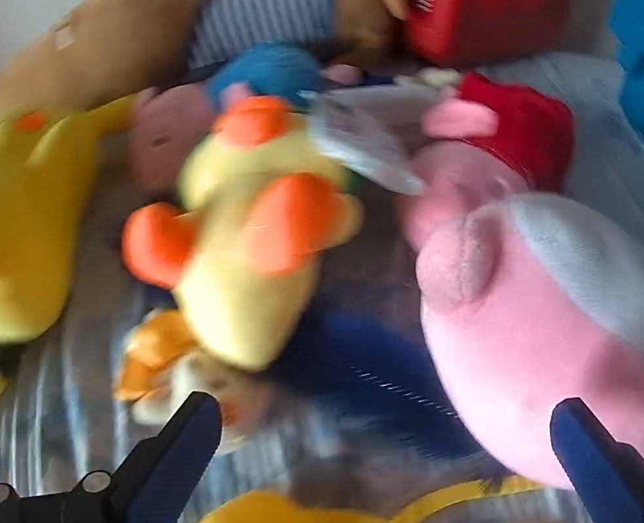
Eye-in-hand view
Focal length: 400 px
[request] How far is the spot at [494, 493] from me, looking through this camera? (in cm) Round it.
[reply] About 18 cm.
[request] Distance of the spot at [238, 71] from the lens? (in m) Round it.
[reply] About 0.31 m.
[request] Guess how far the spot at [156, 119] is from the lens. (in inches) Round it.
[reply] About 12 in.
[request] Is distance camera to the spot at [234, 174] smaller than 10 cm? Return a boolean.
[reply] False
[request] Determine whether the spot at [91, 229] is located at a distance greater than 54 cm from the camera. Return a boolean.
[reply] False
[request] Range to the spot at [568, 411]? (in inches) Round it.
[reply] About 3 in.
